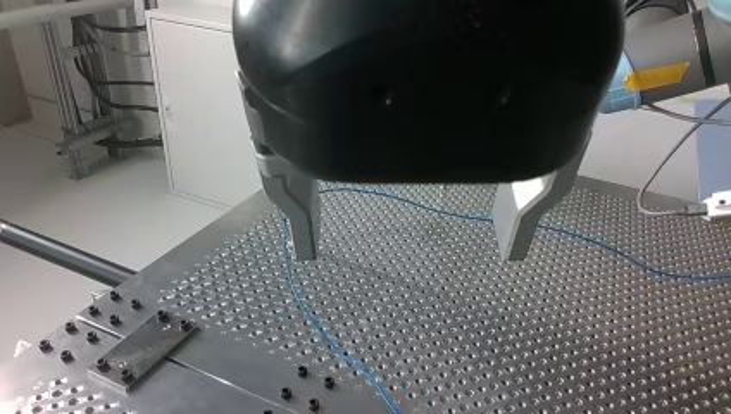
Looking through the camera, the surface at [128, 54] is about 2.142 m away.
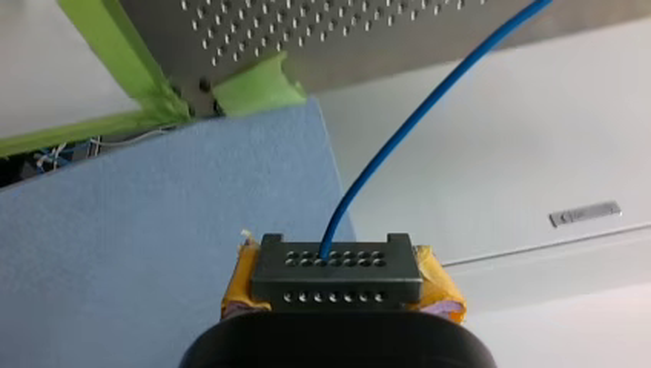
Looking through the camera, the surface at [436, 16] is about 0.406 m away.
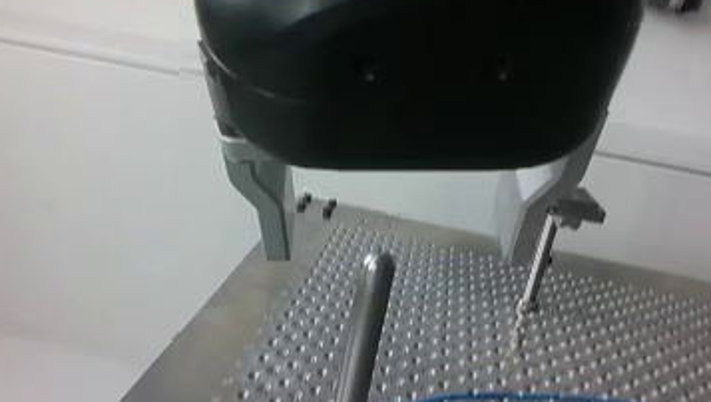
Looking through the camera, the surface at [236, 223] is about 1.244 m away.
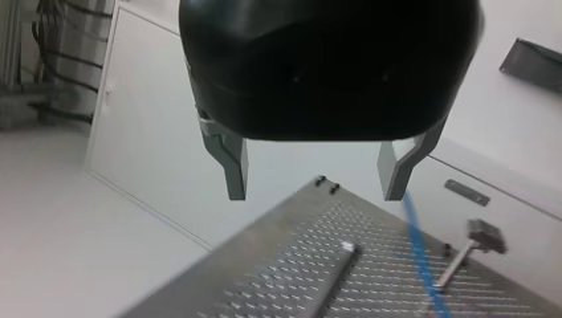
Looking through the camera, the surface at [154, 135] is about 1.474 m away.
